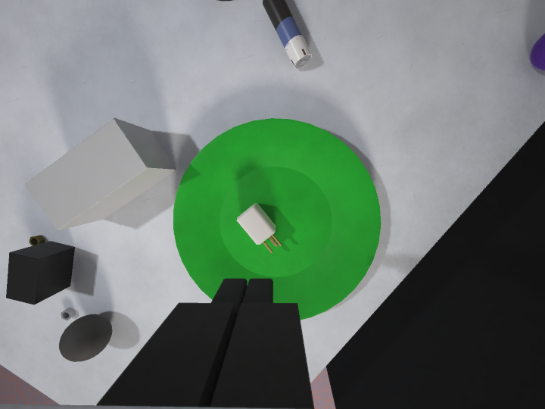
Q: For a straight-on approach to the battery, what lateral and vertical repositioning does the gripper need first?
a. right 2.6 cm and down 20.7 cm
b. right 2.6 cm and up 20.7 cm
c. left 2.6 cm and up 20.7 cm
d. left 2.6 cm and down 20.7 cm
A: b.
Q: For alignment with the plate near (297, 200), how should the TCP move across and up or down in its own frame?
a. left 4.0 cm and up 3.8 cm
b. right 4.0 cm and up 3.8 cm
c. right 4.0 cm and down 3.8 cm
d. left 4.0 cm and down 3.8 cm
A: b.
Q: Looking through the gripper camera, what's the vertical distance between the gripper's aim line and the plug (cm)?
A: up 1.3 cm
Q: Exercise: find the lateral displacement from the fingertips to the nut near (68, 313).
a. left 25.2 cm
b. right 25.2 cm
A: a.
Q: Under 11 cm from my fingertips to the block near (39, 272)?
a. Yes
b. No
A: b.
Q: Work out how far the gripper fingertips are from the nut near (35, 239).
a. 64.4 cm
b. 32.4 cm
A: b.
